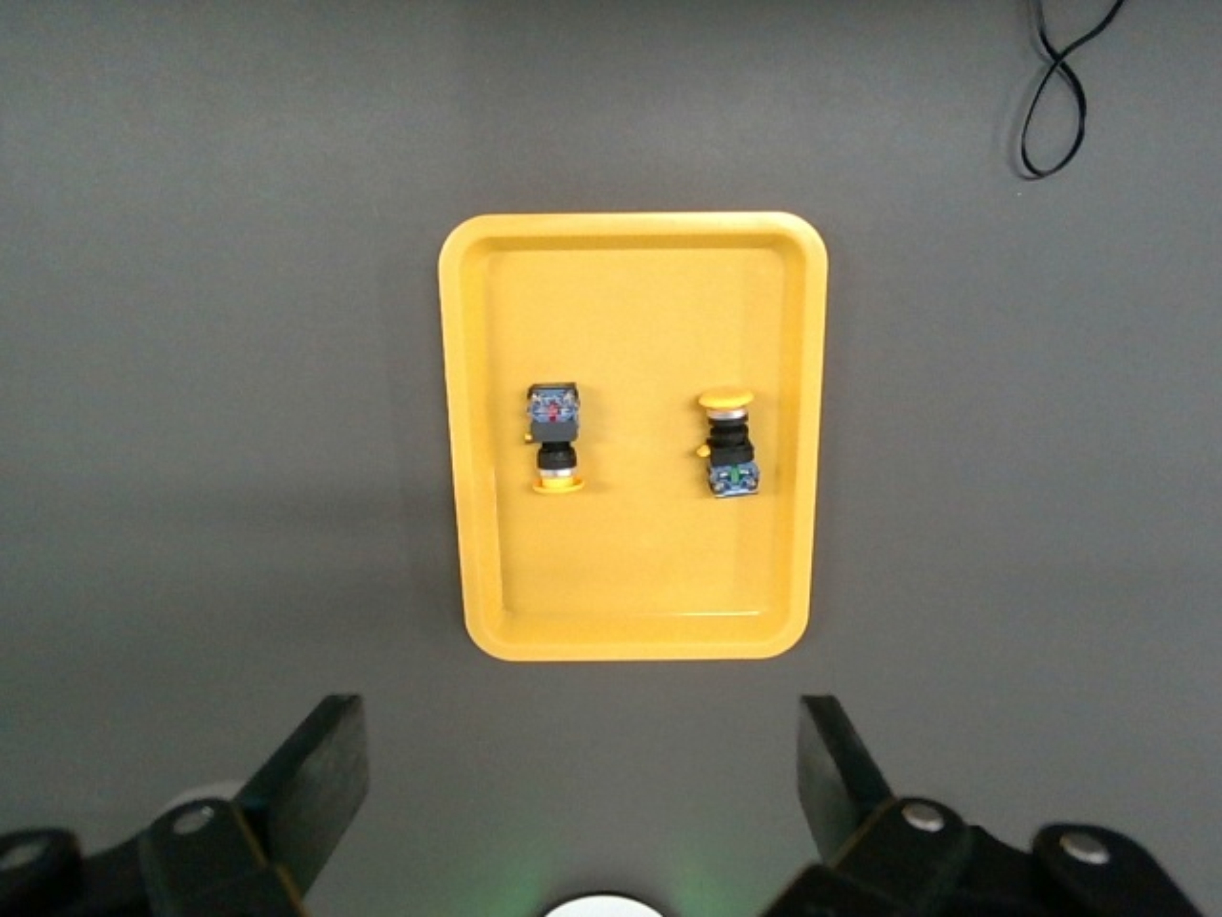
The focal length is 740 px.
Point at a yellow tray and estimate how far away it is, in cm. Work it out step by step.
Pixel: (652, 310)
Edge pixels: (632, 214), (636, 657)
Apparent size = √((636 - 632)² + (657 - 214)²) = 443 px
Physical size ≈ 32.9 cm
Depth = focal length × physical size / apparent size = 740 × 32.9 / 443 = 55.0 cm
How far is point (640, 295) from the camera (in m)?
0.53
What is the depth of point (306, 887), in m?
0.12
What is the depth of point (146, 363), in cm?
55.0
